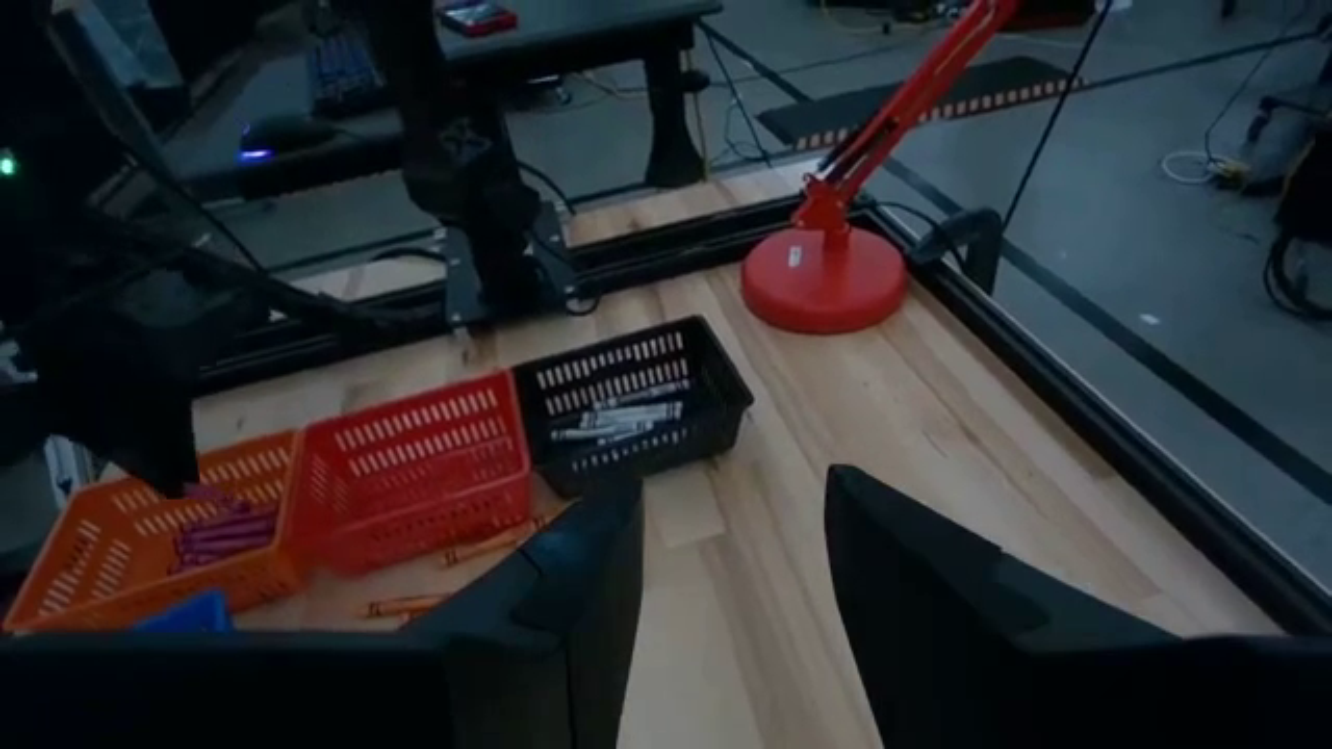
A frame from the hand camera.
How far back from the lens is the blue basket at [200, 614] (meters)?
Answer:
0.374 m
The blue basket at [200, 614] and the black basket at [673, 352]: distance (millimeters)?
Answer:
344 mm
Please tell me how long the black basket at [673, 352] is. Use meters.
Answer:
0.166 m
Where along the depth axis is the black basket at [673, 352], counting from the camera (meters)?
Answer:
0.533 m
